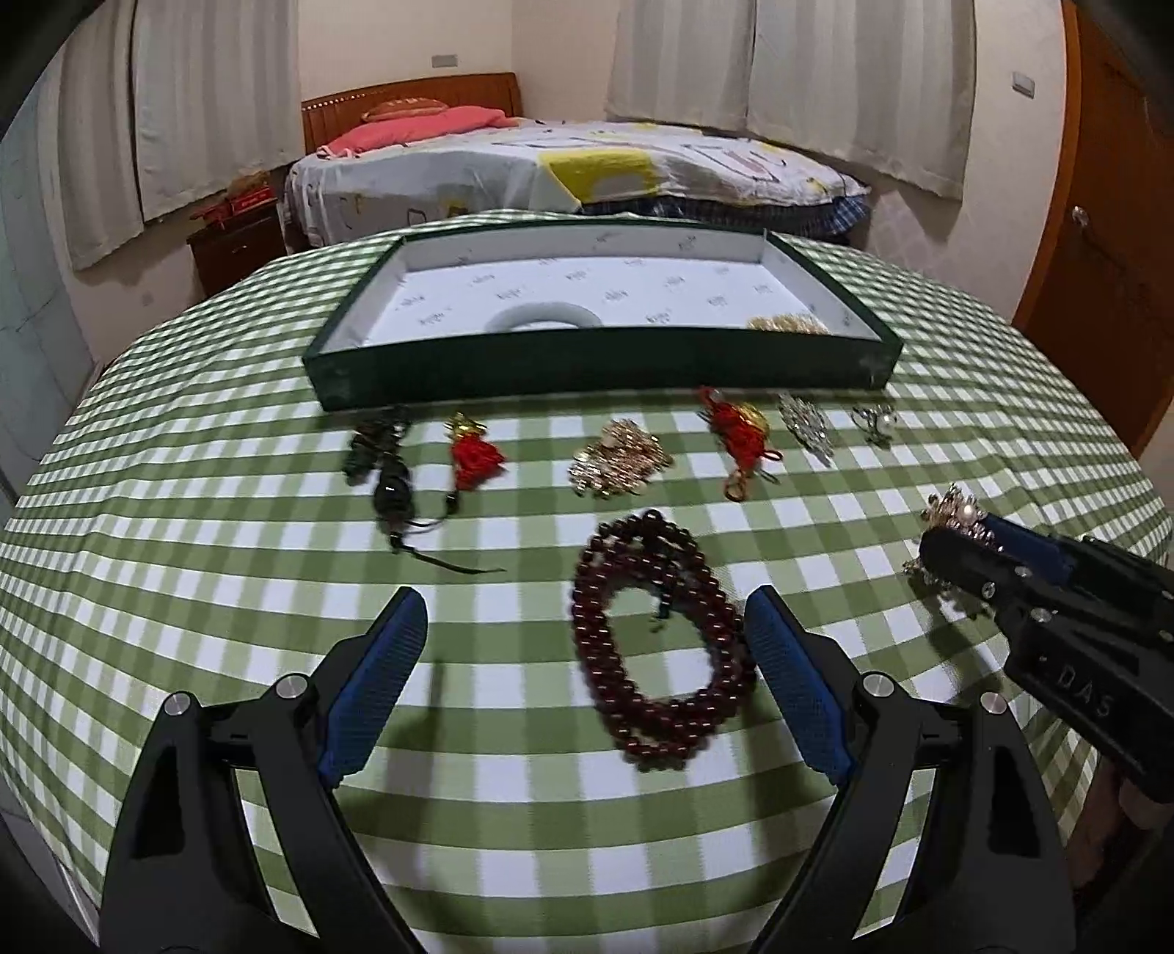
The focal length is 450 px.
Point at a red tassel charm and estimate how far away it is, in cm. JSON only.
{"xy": [475, 459], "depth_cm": 17.7}
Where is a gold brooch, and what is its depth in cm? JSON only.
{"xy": [625, 455], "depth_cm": 18.3}
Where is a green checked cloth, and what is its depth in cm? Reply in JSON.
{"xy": [213, 551], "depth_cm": 14.7}
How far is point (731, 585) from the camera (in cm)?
14.6
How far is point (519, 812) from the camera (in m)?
0.095
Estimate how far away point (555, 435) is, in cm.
19.9
